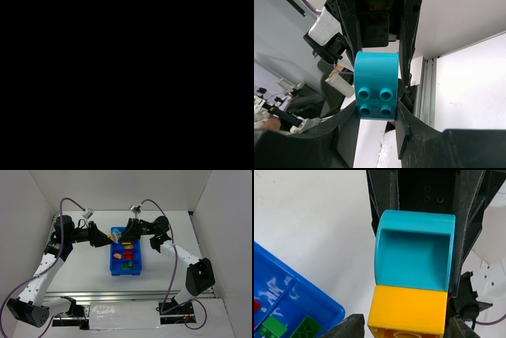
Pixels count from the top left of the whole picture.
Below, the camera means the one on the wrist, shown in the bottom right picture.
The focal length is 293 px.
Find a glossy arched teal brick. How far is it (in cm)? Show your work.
Pixel: (415, 251)
Opposite edges: (375, 246), (452, 253)
Size in pixels = sqrt((452 - 375)**2 + (253 - 246)**2) = 77 px
Actual size ~ 3.3 cm
Depth = focal length * actual size / size in pixels = 293 * 3.3 / 77 = 12.6 cm
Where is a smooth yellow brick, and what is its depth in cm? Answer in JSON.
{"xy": [406, 321], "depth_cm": 12.1}
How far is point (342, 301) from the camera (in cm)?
55.7
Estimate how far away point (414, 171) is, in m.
0.194
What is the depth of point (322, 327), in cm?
47.8
